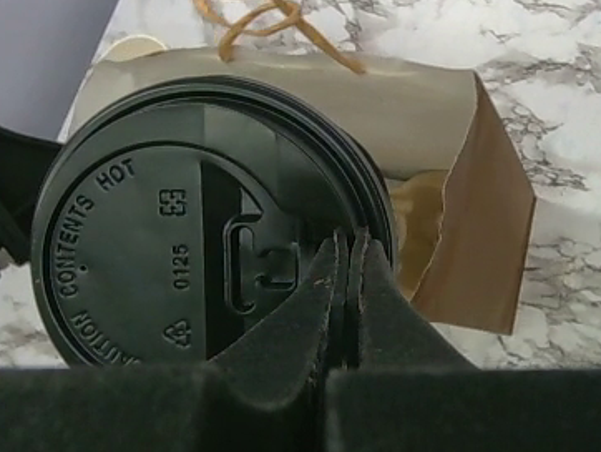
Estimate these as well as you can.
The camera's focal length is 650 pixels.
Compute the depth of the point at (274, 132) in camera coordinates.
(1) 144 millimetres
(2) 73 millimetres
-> 1
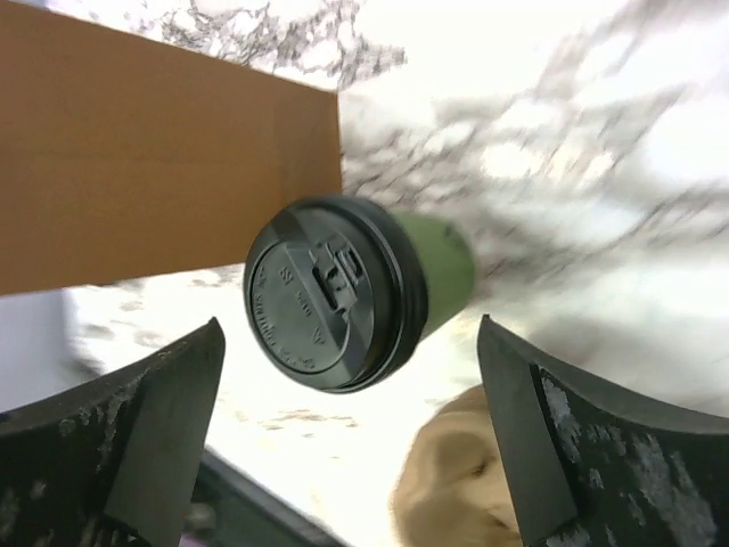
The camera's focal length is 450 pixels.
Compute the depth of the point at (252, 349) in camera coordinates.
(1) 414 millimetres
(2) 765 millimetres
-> 1
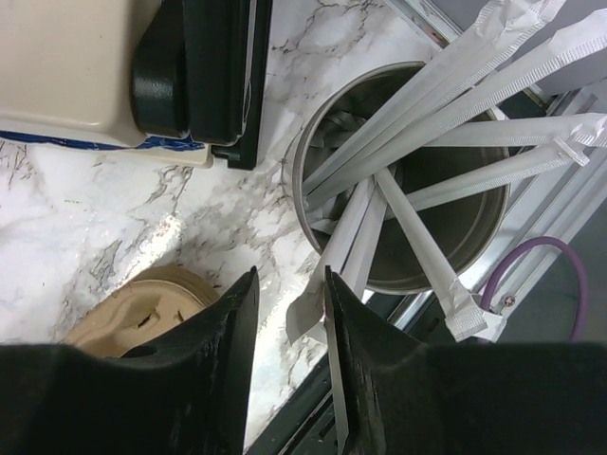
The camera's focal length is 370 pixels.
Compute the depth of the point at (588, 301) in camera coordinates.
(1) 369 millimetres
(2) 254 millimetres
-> 1
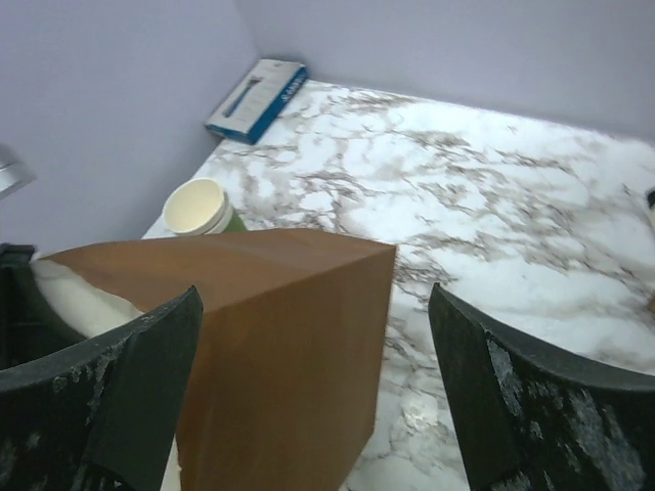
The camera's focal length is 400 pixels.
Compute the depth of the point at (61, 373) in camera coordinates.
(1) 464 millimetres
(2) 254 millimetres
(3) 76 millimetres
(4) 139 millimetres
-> 3
